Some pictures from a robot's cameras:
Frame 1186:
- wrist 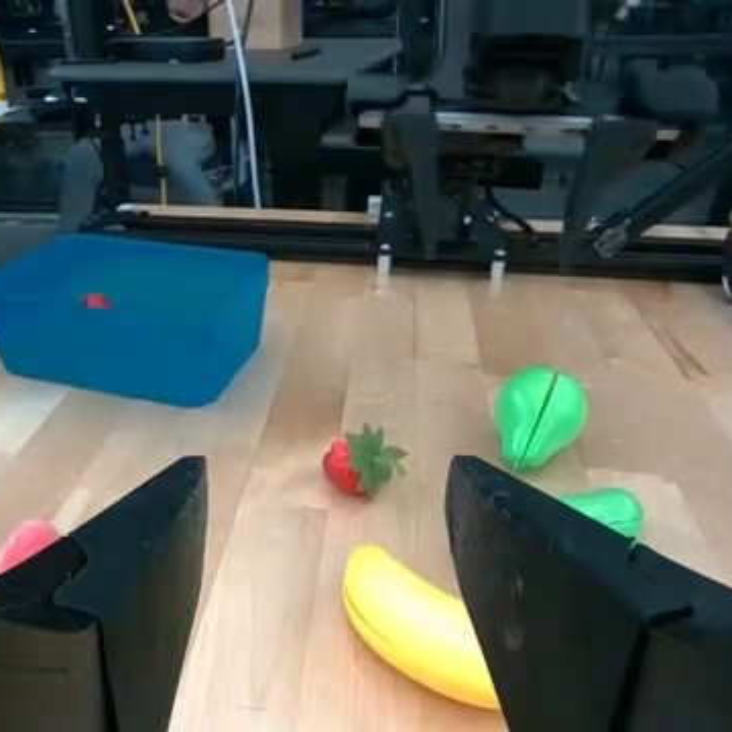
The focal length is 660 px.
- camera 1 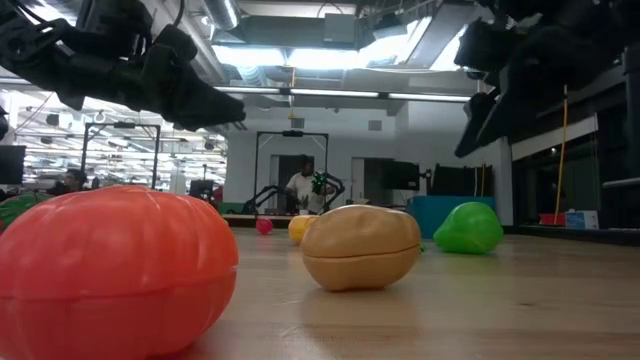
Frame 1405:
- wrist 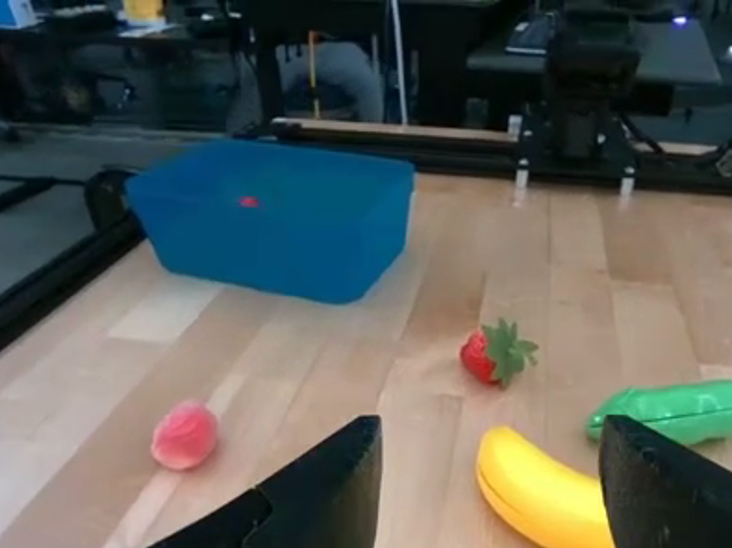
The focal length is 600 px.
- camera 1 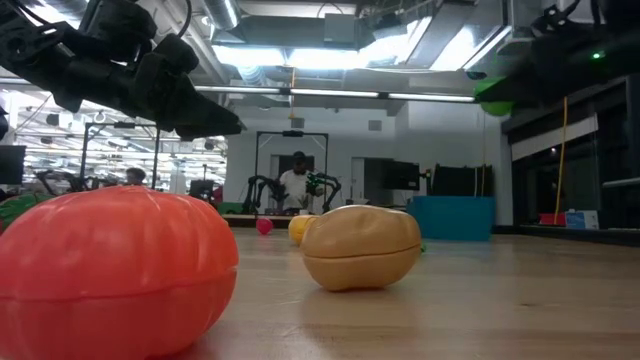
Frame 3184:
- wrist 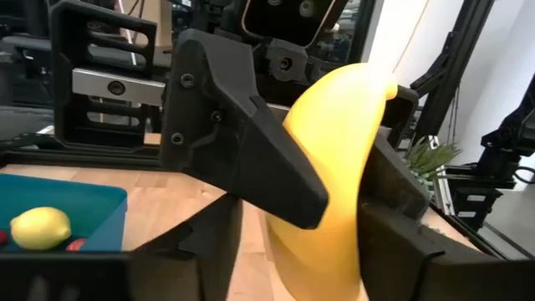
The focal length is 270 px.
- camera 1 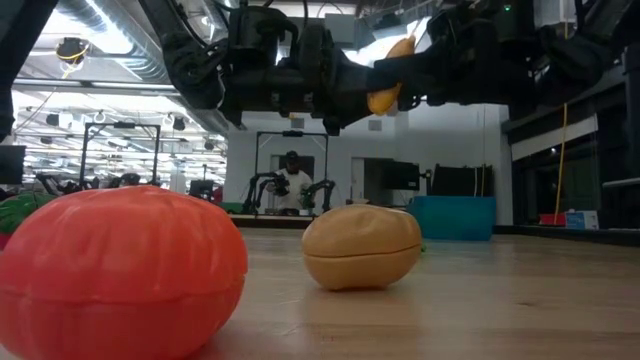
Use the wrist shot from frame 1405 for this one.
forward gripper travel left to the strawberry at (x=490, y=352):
219 millimetres
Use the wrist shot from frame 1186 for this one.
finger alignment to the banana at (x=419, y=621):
right by 46 millimetres / down by 120 millimetres
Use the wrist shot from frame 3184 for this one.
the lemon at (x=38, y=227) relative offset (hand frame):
left by 235 millimetres / down by 101 millimetres / forward by 122 millimetres
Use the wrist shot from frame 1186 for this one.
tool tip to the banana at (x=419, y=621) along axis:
108 millimetres
